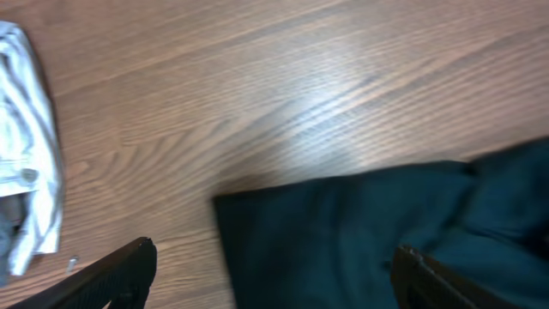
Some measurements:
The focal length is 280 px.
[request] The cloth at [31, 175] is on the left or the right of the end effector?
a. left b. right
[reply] a
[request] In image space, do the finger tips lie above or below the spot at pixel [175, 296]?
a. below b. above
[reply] b
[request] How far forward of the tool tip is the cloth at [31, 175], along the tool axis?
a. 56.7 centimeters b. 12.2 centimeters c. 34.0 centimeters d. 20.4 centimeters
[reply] d
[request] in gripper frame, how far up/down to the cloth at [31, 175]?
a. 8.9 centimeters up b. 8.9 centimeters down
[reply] b
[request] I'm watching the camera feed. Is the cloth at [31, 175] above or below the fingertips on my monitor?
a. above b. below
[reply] a
